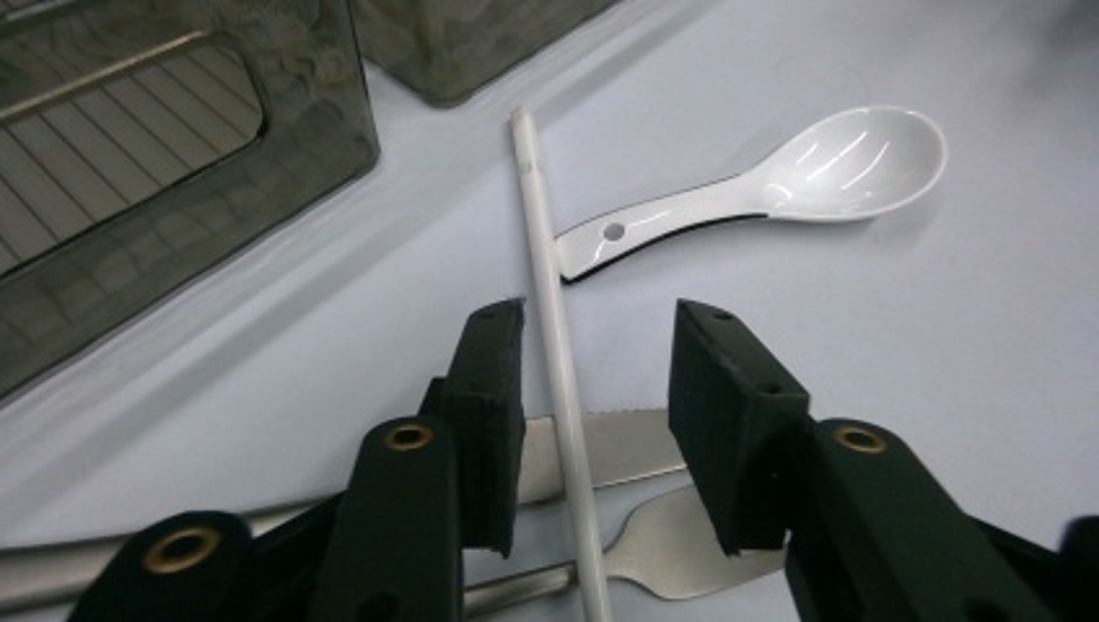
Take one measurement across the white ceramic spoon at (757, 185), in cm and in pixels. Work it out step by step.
True size ≈ 12.1 cm
Edges: (582, 223), (944, 145)
Size in the image = sqrt((944 - 582)^2 + (223 - 145)^2) = 370 px
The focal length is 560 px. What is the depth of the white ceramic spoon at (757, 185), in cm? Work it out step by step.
Distance from the camera = focal length * true size / size in the image = 560 * 12.1 / 370 = 18.3 cm
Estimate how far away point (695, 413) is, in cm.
8.9
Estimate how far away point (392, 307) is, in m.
0.17
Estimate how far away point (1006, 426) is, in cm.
15.8
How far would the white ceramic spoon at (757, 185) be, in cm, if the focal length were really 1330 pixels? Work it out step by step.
Distance from the camera = focal length * true size / size in the image = 1330 * 12.1 / 370 = 43.5 cm
